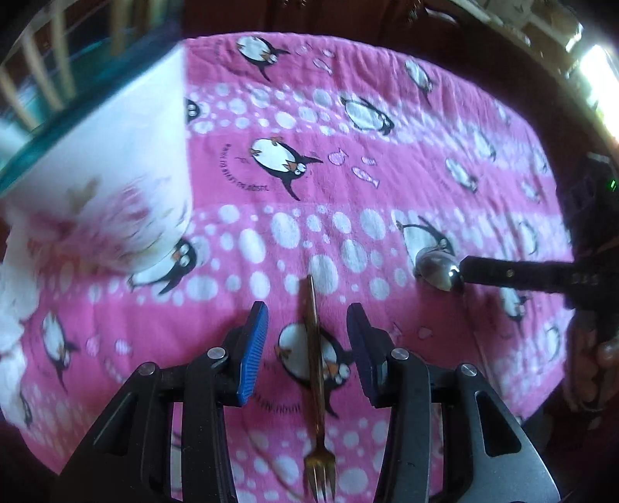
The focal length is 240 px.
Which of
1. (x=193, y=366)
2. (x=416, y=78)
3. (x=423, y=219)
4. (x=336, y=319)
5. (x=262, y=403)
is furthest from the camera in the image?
(x=416, y=78)

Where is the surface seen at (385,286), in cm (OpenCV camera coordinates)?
(5.2, 2.2, 14.8)

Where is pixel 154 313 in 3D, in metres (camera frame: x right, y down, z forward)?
(-0.089, 0.036, 0.117)

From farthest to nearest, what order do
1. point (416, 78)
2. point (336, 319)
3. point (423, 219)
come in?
point (416, 78) > point (423, 219) > point (336, 319)

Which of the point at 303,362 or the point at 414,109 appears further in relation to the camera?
the point at 414,109

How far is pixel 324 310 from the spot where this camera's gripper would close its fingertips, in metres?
0.013

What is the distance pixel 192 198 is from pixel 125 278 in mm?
70

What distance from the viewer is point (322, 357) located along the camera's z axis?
0.125 m

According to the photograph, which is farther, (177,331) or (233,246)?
(233,246)

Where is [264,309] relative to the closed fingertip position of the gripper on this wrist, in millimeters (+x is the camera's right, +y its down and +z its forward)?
(-21, -6, -14)

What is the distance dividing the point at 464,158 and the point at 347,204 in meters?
0.186

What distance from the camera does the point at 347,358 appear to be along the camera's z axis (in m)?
0.127

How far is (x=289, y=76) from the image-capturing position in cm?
19.1

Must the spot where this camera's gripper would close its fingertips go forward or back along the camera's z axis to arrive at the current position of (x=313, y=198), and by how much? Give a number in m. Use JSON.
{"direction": "forward", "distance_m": 0.032}

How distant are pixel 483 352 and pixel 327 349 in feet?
0.430

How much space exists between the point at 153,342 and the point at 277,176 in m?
0.138

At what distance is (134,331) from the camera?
11.0 centimetres

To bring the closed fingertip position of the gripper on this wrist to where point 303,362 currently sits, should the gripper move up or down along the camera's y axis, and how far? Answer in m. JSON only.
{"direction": "down", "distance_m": 0.026}

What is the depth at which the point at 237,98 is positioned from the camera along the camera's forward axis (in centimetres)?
18.7

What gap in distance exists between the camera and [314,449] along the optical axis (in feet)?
0.335

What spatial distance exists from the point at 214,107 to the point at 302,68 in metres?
0.097

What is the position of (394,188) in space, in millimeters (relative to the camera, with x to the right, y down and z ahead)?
(72, -52, 180)

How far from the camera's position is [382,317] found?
0.140m

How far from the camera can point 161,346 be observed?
111mm

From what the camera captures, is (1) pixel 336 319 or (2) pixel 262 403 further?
(1) pixel 336 319

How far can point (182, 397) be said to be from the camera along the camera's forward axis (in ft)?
0.213
